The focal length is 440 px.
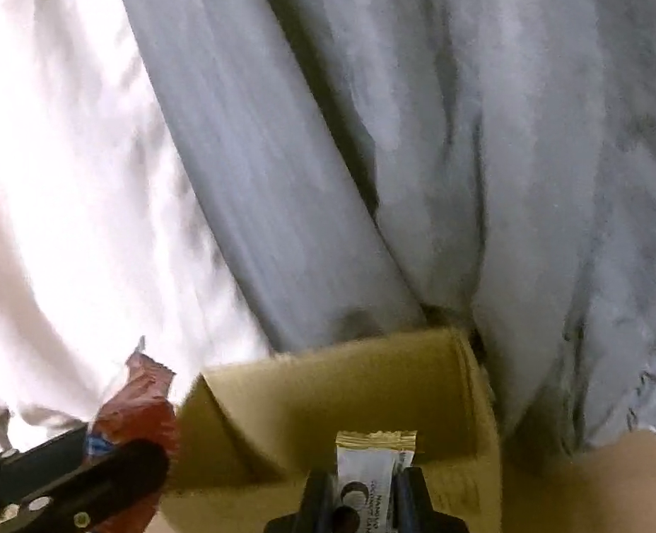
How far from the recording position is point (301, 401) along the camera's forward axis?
0.366 m

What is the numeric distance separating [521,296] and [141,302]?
1.019 feet

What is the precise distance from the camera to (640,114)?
248mm

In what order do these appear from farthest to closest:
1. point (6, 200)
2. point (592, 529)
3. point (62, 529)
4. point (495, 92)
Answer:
point (6, 200)
point (592, 529)
point (495, 92)
point (62, 529)

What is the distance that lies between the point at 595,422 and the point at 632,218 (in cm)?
16.7

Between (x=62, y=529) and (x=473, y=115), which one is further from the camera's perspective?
(x=473, y=115)

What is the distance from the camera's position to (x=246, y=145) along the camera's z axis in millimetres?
318

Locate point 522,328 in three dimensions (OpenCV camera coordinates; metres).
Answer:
(0.134, 0.039, 0.278)

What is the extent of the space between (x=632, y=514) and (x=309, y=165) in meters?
0.377

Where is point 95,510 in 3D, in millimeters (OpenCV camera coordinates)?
(-71, 66, 100)

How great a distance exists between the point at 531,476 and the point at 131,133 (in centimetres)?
47.2

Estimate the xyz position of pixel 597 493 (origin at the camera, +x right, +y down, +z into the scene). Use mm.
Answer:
(236, 187, 287)

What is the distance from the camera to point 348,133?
0.297 meters

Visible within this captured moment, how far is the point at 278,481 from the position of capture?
0.403 m

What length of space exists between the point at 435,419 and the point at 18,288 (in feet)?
1.548

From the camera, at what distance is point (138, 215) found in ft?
1.146

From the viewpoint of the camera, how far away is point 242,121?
30.8 centimetres

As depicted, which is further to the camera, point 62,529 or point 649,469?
point 649,469

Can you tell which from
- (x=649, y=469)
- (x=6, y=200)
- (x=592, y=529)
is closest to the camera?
(x=592, y=529)

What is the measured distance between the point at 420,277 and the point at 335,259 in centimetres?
6.7

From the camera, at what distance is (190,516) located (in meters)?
0.237

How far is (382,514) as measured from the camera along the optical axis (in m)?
0.097

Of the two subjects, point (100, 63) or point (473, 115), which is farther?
point (100, 63)
